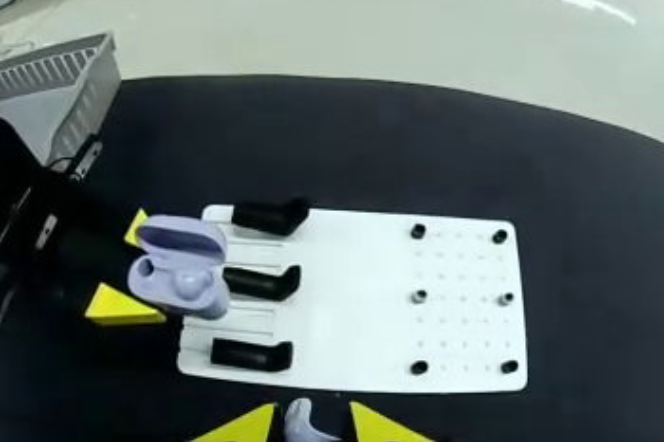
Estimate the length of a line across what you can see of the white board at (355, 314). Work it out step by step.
True span ≈ 15.5 cm
Edge pixels: (351, 389), (361, 213)
Span in the image = √((361 − 351)² + (389 − 213)²) = 176 px
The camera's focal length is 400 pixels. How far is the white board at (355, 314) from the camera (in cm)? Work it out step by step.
Depth = focal length × true span ÷ span in the image = 400 × 15.5 ÷ 176 = 35.2 cm
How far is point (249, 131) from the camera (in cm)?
40.7
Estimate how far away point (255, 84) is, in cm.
43.5
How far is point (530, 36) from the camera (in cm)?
155.9
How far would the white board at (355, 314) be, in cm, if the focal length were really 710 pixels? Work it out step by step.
Depth = focal length × true span ÷ span in the image = 710 × 15.5 ÷ 176 = 62.5 cm
